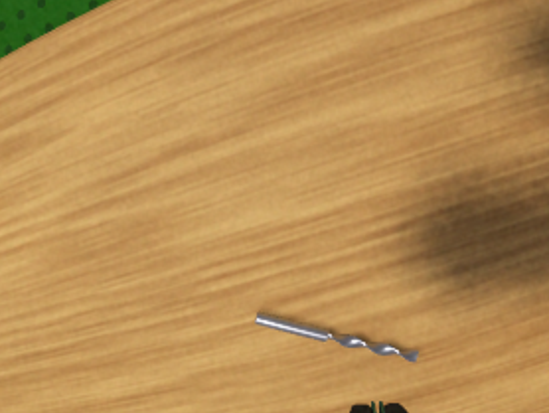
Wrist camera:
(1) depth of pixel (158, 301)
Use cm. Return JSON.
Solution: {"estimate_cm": 27.7}
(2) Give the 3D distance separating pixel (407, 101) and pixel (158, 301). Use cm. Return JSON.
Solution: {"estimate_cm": 15.1}
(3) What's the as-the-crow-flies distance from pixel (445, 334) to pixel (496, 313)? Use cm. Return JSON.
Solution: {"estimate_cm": 2.6}
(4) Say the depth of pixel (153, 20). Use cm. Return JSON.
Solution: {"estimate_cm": 24.4}
